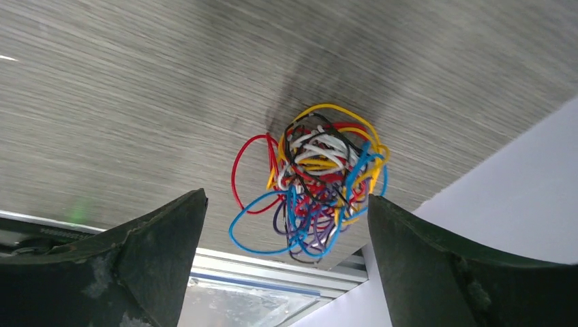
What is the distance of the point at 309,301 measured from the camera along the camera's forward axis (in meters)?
0.398

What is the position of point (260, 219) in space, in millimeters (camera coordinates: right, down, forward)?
(-26, 47, 249)

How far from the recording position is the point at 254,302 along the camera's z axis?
0.395 metres

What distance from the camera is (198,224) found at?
0.450ft

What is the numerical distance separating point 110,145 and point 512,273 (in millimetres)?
201

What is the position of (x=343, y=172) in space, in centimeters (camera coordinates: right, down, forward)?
(2.9, 0.4, 16.1)

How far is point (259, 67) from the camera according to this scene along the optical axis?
0.145m

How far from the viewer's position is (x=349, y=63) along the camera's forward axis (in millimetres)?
144

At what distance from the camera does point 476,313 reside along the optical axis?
63 millimetres

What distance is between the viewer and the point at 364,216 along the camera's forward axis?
24.8 cm

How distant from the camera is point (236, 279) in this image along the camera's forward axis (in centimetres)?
34.0

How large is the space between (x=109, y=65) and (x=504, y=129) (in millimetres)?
224

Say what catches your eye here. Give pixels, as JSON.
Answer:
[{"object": "cables", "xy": [313, 180]}]

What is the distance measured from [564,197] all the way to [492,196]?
3.9cm

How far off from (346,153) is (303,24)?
2.63 inches

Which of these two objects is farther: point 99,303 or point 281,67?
point 281,67

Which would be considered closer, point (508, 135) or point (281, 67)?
point (281, 67)

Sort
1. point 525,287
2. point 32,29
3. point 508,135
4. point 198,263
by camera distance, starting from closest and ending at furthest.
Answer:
point 525,287, point 32,29, point 508,135, point 198,263
